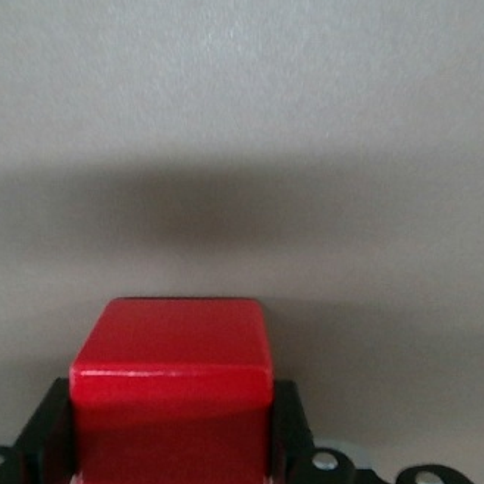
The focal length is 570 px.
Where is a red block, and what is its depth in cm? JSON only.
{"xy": [169, 372], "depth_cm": 13.9}
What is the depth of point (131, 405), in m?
0.140
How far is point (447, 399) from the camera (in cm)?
18.7
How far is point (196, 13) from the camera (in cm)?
16.8
